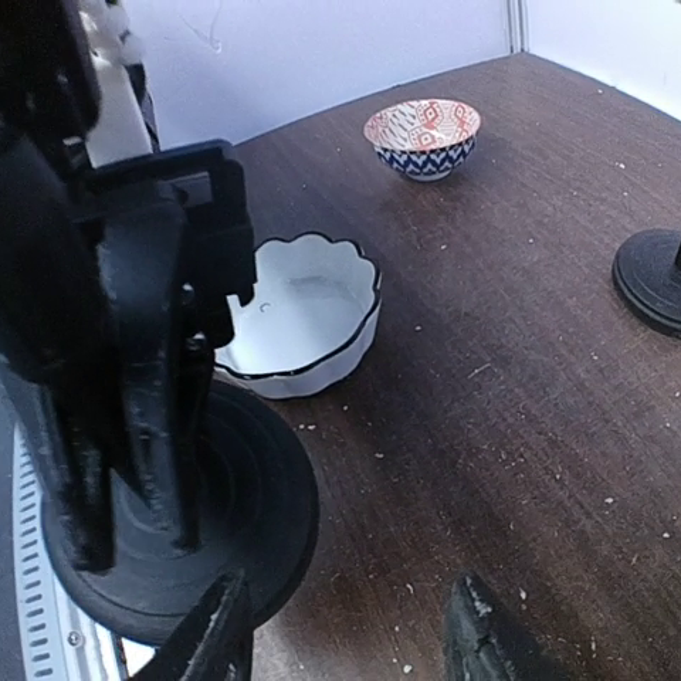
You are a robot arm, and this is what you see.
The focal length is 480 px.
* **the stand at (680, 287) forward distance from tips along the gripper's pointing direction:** 22.1 cm
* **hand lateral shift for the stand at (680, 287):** right: 24.9 cm
